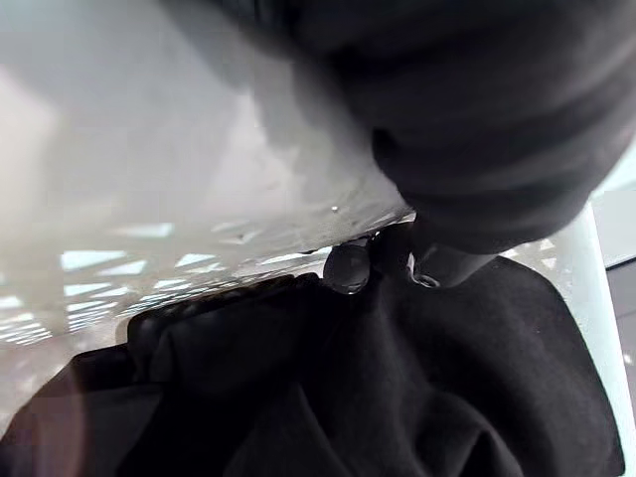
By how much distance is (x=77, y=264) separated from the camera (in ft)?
0.250

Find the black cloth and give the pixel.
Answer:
(397, 398)

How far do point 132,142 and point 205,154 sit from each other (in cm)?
1.1

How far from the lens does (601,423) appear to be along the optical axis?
0.084 meters

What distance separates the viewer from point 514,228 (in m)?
0.066

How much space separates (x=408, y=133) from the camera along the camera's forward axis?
5.3cm

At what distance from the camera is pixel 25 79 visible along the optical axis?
0.118 ft

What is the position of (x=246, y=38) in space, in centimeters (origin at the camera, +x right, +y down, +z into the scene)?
(-1.2, -3.2, 4.5)

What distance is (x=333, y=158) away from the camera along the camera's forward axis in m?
0.066

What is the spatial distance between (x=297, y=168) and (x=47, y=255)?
2.37 inches

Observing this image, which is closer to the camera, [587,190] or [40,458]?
[587,190]

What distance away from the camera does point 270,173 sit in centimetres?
6.3

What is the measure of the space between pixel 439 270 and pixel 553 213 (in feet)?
0.087

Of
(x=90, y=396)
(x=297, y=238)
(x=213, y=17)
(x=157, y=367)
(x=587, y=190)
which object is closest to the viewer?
(x=213, y=17)

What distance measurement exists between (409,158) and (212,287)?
0.126 metres

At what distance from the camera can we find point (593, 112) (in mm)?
47

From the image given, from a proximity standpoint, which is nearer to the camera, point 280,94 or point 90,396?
point 280,94

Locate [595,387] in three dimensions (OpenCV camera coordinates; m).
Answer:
(0.083, 0.042, 0.090)
